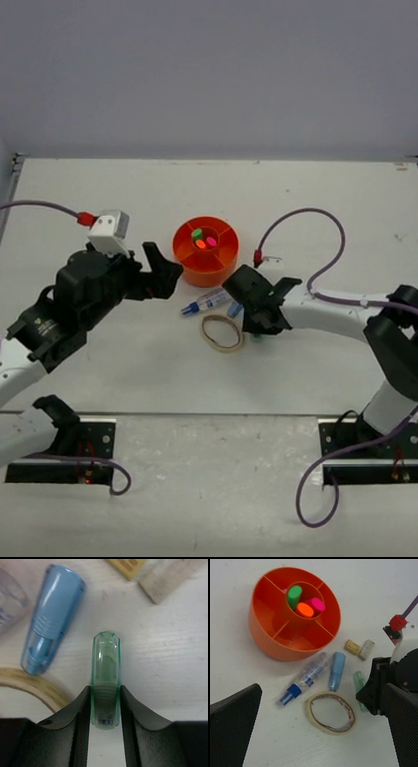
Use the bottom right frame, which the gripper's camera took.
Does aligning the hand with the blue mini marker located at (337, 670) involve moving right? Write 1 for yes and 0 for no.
1
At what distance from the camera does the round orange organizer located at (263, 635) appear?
About 0.304 meters
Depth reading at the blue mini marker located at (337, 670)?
About 0.418 meters
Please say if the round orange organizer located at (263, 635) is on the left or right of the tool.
Left
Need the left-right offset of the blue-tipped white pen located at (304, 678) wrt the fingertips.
Left 0.040 meters
